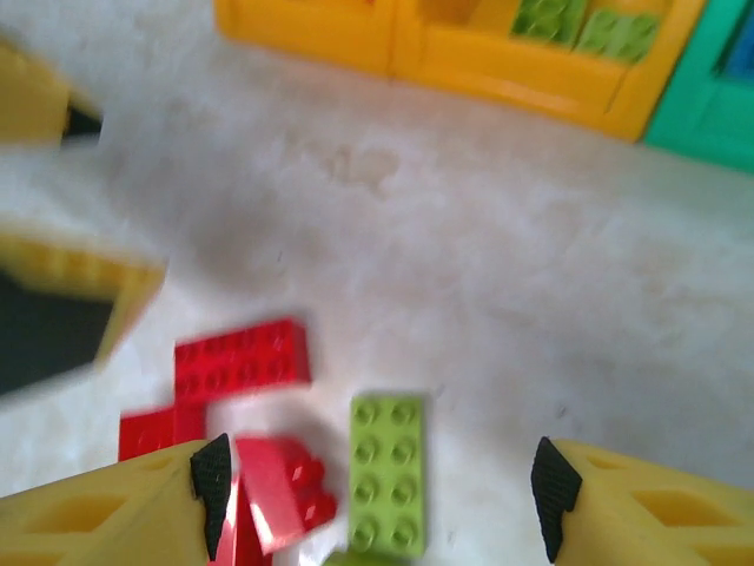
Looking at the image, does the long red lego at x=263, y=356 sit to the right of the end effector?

No.

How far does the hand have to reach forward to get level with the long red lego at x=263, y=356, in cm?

11.4 cm.

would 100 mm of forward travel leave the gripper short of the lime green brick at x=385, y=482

No.

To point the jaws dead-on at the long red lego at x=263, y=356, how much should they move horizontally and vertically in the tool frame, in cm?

Left 5.4 cm, then down 5.2 cm.

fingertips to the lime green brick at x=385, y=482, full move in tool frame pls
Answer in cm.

Right 0.3 cm, then down 8.7 cm, then forward 7.2 cm.

